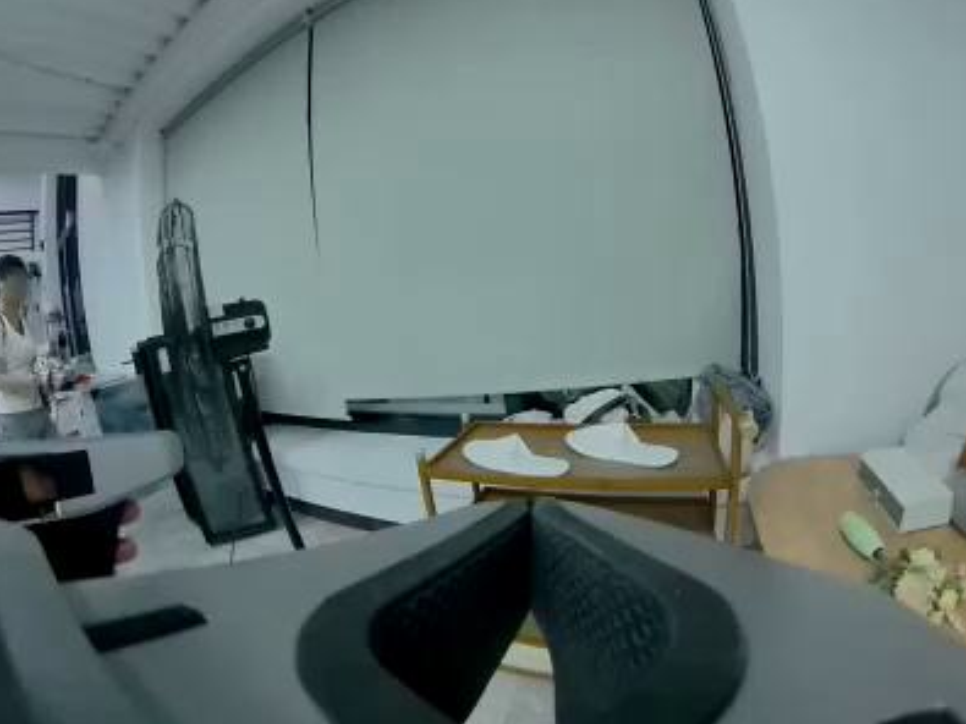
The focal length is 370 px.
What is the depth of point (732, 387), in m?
1.044
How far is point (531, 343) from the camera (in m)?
1.340
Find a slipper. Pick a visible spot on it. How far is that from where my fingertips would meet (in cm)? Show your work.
Where the fingertips would meet: at (515, 498), depth ≈ 10.7 cm
Slipper: at (610, 441), depth ≈ 79.3 cm
Forward = object depth - fingertip depth = 79.3 - 10.7 = 68.6 cm
Right of the fingertips ≈ 16.8 cm
Down from the fingertips ≈ 20.6 cm
Distance = sqrt(forward^2 + right^2 + down^2) = sqrt(68.6^2 + 16.8^2 + 20.6^2) = 73.6 cm
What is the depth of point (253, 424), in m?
0.907
